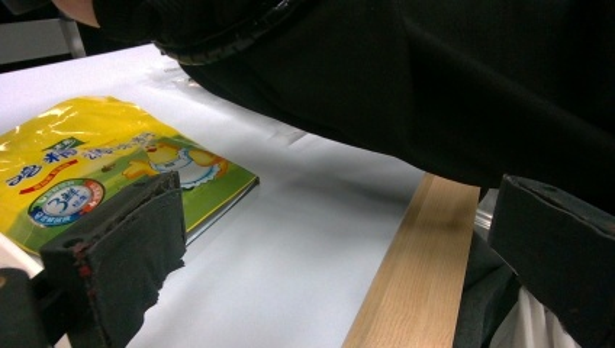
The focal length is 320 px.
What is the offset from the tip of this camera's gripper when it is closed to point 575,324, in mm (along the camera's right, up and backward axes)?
(47, -24, 47)

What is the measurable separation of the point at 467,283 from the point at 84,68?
0.526 meters

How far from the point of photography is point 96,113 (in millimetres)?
293

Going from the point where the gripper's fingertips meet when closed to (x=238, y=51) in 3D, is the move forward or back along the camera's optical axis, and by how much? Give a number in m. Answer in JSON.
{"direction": "forward", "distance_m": 0.050}

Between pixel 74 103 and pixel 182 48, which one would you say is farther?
pixel 74 103

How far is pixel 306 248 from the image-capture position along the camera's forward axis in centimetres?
21.9

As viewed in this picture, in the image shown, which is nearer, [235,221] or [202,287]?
[202,287]

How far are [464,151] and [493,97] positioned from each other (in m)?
0.036

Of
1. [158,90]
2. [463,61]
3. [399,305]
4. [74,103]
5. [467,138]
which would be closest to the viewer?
[463,61]

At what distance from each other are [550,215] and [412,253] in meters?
0.193

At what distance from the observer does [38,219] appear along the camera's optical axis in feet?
0.622

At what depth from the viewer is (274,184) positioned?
0.886 ft

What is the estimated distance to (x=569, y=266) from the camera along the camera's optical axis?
0.220 feet

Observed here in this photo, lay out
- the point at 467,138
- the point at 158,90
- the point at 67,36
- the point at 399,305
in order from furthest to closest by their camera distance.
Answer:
the point at 67,36 → the point at 158,90 → the point at 399,305 → the point at 467,138

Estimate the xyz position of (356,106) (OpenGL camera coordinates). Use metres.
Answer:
(0.026, 0.037, -0.172)

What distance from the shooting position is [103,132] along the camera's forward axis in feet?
0.926

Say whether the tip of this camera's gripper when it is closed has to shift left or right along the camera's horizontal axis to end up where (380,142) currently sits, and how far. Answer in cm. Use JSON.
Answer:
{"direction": "right", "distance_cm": 3.4}

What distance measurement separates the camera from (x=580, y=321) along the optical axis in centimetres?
6.5

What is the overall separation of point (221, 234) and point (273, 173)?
8.2 centimetres

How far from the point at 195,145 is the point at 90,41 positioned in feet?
7.290

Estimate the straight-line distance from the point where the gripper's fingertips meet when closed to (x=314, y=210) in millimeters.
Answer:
138

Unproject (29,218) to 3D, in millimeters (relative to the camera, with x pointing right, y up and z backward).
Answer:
(-170, -27, -191)

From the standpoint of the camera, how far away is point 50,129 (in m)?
0.270

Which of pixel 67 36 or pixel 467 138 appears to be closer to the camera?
pixel 467 138

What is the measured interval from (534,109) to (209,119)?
11.60 inches

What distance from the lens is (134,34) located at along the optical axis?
160mm

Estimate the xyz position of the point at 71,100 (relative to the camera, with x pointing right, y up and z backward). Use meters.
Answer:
(-0.223, 0.070, -0.295)
